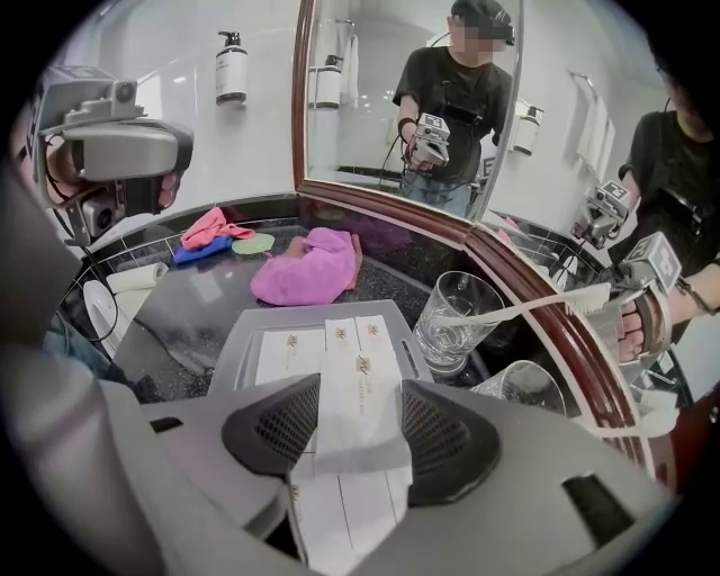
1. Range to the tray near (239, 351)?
5.5 in.
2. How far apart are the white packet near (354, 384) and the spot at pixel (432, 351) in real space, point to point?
4.4 in.
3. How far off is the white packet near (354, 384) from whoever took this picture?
4.9 in.
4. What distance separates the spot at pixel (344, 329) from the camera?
6.3 in.
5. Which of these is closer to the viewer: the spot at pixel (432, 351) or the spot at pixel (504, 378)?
The spot at pixel (504, 378).
